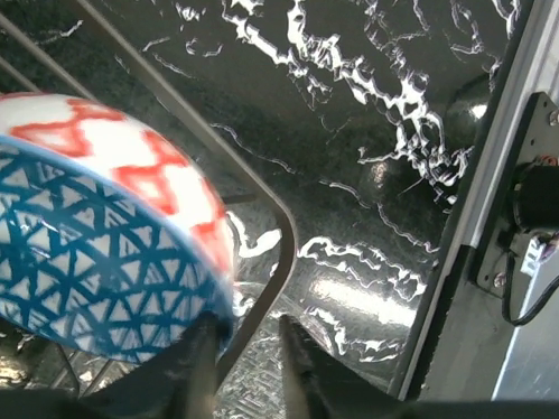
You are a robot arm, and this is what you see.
**Within 4 cm, is the end effector aimed at the blue patterned bowl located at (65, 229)?**
No.

**How far forward of the tool tip is the blue patterned bowl, along the tool axis?**
3.5 cm.

